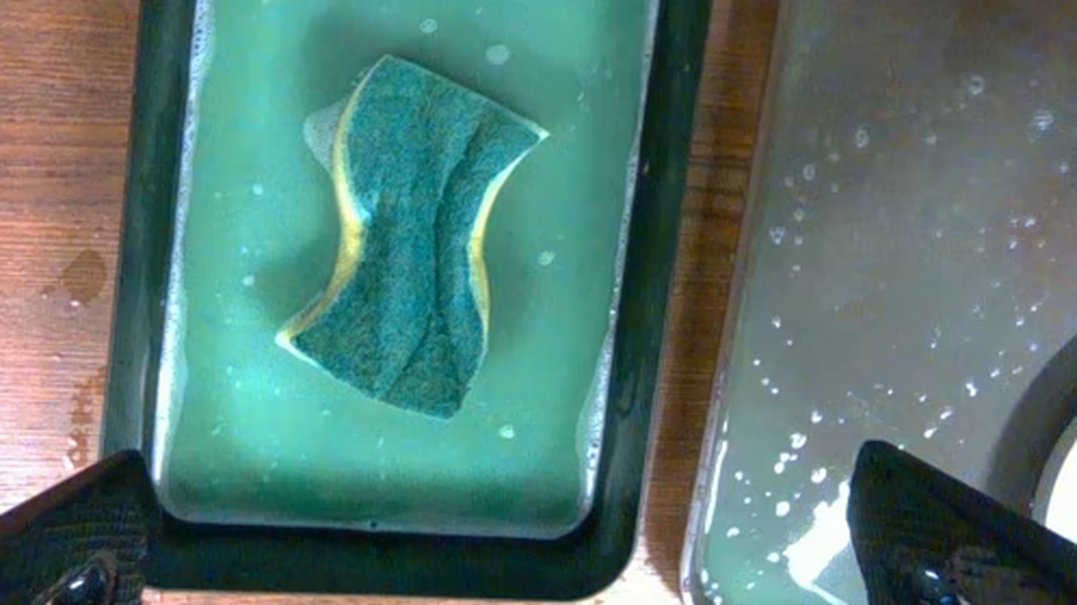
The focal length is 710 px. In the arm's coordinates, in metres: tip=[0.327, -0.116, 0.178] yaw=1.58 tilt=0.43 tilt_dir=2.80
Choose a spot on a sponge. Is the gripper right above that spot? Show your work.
Sponge: pixel (431, 145)
Going straight down, the gripper lands at: (437, 306)
Gap right in the picture ≈ -0.002 m
Gap up in the picture ≈ 0.059 m
Picture right, in the arm's axes = (cos(yaw), sin(yaw)) = (cos(1.58), sin(1.58)) = (-0.009, 1.000)
Picture up, in the arm's axes = (-sin(yaw), cos(yaw)) = (-1.000, -0.009)
Move = gap right × picture right + gap up × picture up = -0.002 × (-0.009, 1.000) + 0.059 × (-1.000, -0.009) = (-0.059, -0.003) m
New position = tip + move = (0.327, -0.116) + (-0.059, -0.003) = (0.268, -0.119) m
Length of the move = √((-0.059)² + (-0.003)²) = 0.059 m
Lined up (within 0.02 m)? 0.059 ≥ 0.02, so no
